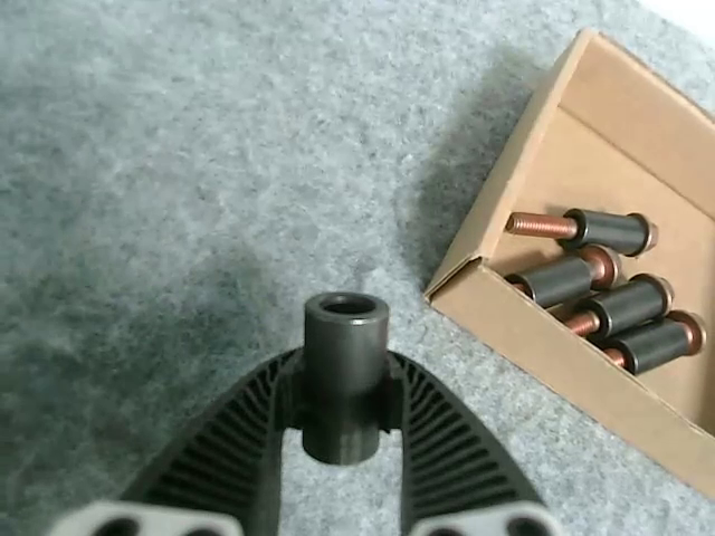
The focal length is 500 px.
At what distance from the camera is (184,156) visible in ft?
0.588

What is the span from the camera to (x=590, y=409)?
19.3 centimetres

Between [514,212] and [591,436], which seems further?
[514,212]

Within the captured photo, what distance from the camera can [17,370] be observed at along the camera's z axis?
0.447 ft

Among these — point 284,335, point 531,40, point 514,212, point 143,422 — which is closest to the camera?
point 143,422

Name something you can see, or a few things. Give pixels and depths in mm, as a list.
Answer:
- short cylindrical sleeve (348,381): 109 mm

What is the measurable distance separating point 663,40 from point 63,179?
0.377 m

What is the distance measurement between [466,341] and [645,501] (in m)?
0.091

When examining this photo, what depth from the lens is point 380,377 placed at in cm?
11.4

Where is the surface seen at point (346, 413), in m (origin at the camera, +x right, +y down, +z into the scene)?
(-0.005, 0.032, 0.111)

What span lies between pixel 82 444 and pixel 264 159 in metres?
0.111

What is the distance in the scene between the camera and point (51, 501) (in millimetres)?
128

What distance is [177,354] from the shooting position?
0.499 feet

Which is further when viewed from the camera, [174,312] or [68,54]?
[68,54]

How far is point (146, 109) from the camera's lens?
182mm

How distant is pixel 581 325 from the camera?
0.646 ft

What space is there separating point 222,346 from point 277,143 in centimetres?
8.3

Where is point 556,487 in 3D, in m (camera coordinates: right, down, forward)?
(0.066, 0.078, 0.180)
